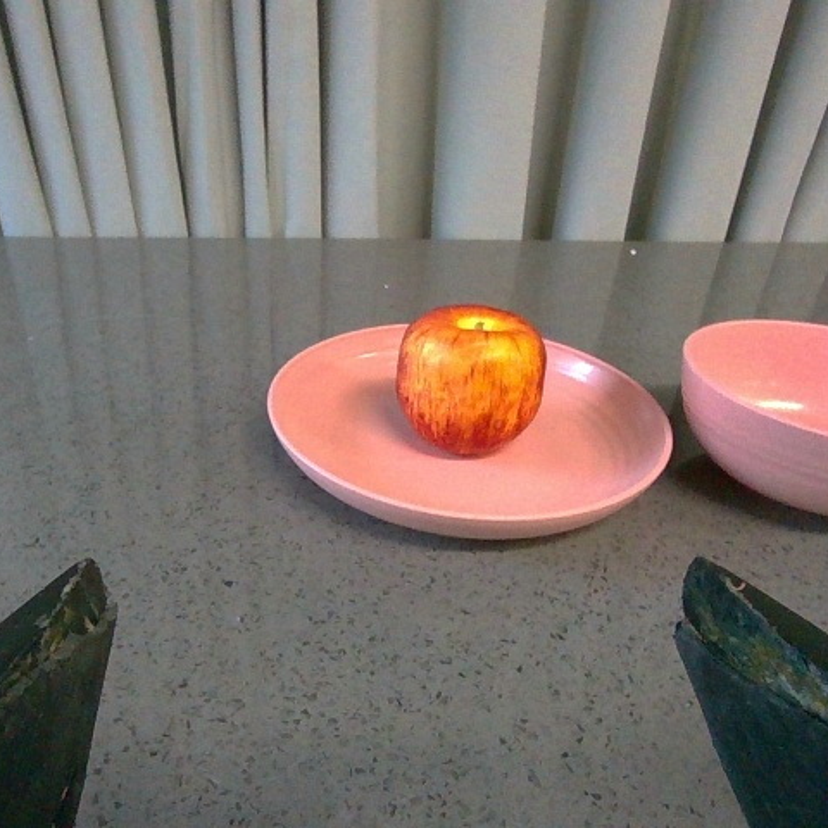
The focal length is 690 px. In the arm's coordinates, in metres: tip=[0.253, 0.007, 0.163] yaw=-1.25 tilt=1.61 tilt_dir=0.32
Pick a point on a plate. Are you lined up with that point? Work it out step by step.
Plate: at (338, 439)
Going straight down, the gripper lands: below the picture
Gap right in the picture ≈ 0.004 m
Gap up in the picture ≈ 0.221 m
Picture right, in the arm's axes = (cos(yaw), sin(yaw)) = (cos(-1.25), sin(-1.25)) = (0.315, -0.949)
Picture up, in the arm's axes = (-sin(yaw), cos(yaw)) = (0.949, 0.315)
Move = gap right × picture right + gap up × picture up = 0.004 × (0.315, -0.949) + 0.221 × (0.949, 0.315) = (0.211, 0.066) m
Goal = tip + move = (0.253, 0.007) + (0.211, 0.066) = (0.464, 0.073) m
Length of the move = √(0.211² + 0.066²) = 0.221 m
Lined up (within 0.02 m)? 0.221 ≥ 0.02, so no
